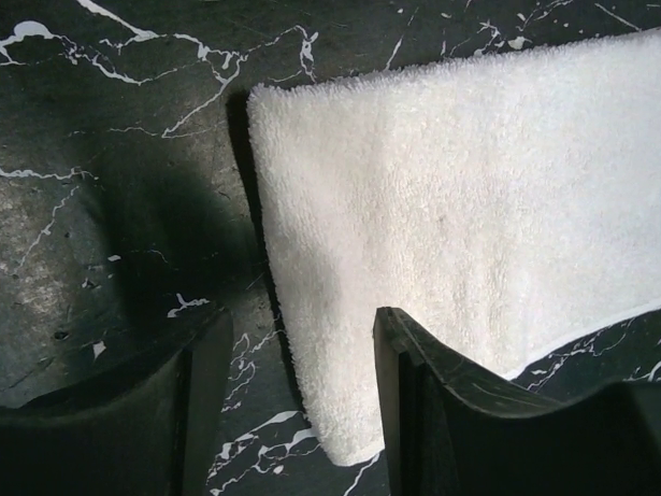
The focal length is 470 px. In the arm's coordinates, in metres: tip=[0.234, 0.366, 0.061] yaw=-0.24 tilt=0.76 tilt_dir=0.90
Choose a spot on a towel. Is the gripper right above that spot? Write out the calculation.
Towel: at (513, 193)
Going straight down, the gripper lands at: (272, 289)
Gap right in the picture ≈ 0.107 m
Gap up in the picture ≈ 0.035 m
Picture right, in the arm's axes = (cos(yaw), sin(yaw)) = (cos(-0.24), sin(-0.24)) = (0.971, -0.238)
Picture up, in the arm's axes = (-sin(yaw), cos(yaw)) = (0.238, 0.971)
Move = gap right * picture right + gap up * picture up = 0.107 * (0.971, -0.238) + 0.035 * (0.238, 0.971) = (0.112, 0.009) m
New position = tip + move = (0.234, 0.366) + (0.112, 0.009) = (0.346, 0.375) m
Distance to move = sqrt(0.112^2 + 0.009^2) = 0.112 m
Lined up (within 0.02 m)? 0.112 >= 0.02, so no
